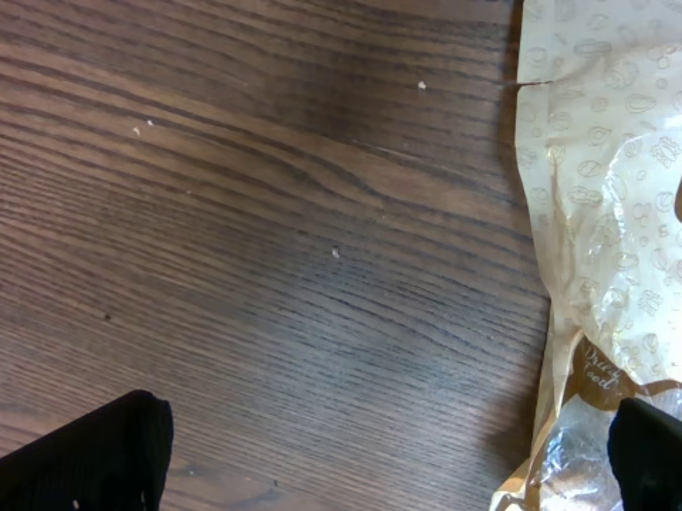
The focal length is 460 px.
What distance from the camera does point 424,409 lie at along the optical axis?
18.0cm

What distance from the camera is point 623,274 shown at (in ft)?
0.38

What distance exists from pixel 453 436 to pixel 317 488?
0.230 feet

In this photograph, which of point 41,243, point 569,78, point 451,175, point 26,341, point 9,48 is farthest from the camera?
point 26,341

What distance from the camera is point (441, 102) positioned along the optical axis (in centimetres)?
13.8

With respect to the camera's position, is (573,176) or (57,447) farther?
(573,176)

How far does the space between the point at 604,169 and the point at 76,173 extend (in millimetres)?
177

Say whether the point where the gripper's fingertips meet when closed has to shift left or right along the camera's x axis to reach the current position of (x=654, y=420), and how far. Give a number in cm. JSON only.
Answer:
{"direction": "right", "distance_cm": 4.8}

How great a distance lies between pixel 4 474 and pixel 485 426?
15.6 centimetres

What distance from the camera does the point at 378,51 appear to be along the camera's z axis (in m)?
0.14

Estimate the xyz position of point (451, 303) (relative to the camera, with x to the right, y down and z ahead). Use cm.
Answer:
(3.9, 1.7, 16.1)

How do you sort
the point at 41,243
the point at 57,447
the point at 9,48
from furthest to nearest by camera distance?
the point at 41,243 → the point at 9,48 → the point at 57,447

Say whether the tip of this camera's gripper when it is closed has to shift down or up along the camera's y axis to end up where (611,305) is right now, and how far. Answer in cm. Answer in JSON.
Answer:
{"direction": "up", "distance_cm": 2.0}

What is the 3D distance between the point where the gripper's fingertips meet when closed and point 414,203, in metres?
0.08

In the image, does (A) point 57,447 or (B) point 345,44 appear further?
(B) point 345,44

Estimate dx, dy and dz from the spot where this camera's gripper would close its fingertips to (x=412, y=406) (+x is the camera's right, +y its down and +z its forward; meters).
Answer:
(0.020, 0.026, 0.086)

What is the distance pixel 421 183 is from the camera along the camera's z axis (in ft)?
0.49

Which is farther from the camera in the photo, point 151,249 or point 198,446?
point 198,446

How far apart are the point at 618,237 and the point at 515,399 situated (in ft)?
0.26

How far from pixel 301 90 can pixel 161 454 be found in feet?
0.36

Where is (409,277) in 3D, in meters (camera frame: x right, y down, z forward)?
(0.025, 0.008, 0.162)

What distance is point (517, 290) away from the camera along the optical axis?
0.15 metres

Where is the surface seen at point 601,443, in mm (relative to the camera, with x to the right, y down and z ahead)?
(85, 61, 141)

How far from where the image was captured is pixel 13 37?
0.16 m

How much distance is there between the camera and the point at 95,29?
0.512 ft

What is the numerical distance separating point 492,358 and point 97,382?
17.2 centimetres

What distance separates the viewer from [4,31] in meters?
0.16
